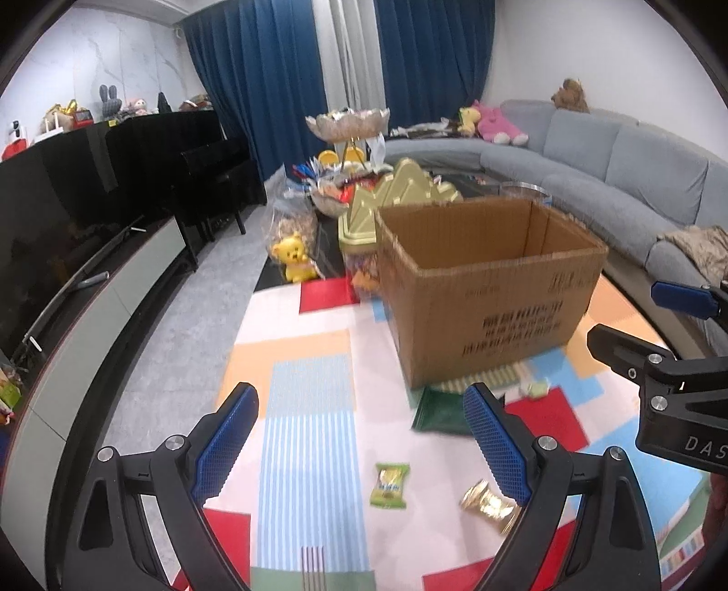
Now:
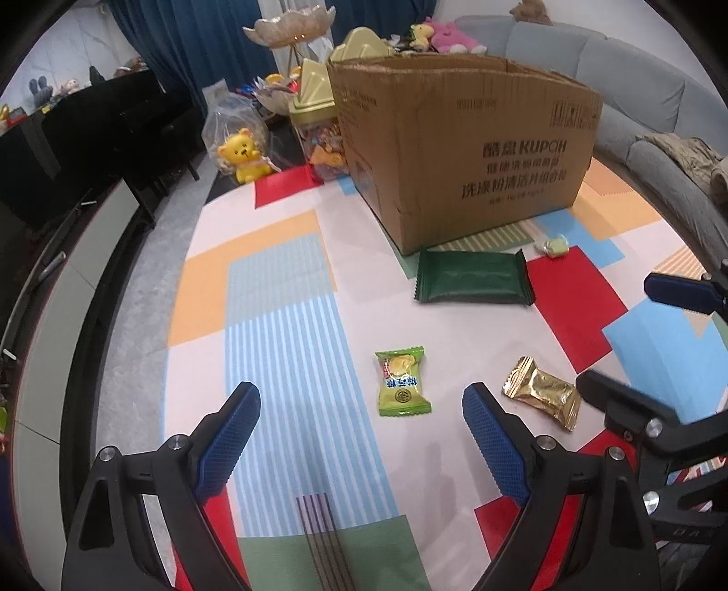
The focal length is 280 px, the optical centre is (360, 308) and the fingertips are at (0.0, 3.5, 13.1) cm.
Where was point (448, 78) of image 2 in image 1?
[461, 278]
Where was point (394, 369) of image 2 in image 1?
[386, 476]
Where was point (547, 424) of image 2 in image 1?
[488, 529]
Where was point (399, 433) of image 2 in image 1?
[380, 518]
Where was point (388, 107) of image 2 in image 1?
[412, 298]
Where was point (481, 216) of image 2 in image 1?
[478, 363]
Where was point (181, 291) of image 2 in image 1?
[230, 374]
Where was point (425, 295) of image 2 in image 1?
[420, 425]
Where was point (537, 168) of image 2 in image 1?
[532, 326]
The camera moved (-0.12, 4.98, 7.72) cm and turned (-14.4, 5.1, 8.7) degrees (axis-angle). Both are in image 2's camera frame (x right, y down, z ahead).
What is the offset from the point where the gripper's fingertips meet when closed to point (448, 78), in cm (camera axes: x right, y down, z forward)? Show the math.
In image 1: (461, 278)
Lens distortion: too large to triangulate
Depth by eye: about 11.5 cm
Right of the camera: about 5.1 cm
Down from the camera: about -13.4 cm
Offset = (right, down, depth) - fingertips = (5.1, -13.4, 11.5) - (0.0, 3.5, 13.1) = (5.1, -16.9, -1.6) cm
Between the fingers? no
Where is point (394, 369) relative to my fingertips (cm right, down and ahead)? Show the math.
In image 1: (386, 476)
Lens distortion: too large to triangulate
Depth by eye: about 16.5 cm
Right of the camera = (x - centre x) * depth / focal length = (394 - 360) * 16.5 / 280 = 2.0 cm
Down from the camera = (y - centre y) * depth / focal length = (369 - 308) * 16.5 / 280 = 3.6 cm
Offset = (right, down, depth) - fingertips = (2.0, 3.6, 16.5) - (0.0, 3.5, 13.1) = (2.0, 0.1, 3.4) cm
Between the fingers? no
